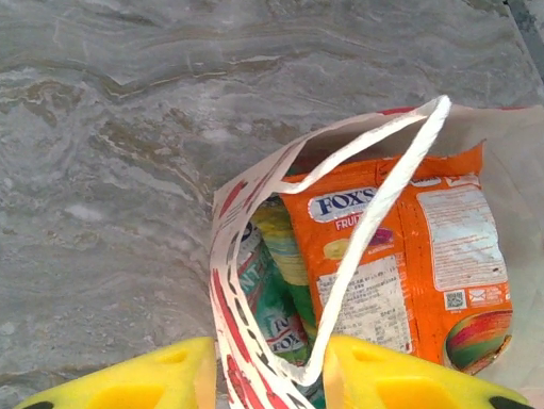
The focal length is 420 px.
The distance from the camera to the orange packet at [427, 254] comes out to 237 millimetres.
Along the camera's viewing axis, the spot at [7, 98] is 387 millimetres out.
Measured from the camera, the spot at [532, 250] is 285 millimetres away.
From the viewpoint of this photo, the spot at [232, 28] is 491 millimetres away.
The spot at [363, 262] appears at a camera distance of 232 millimetres.
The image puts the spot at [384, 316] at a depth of 237 millimetres.
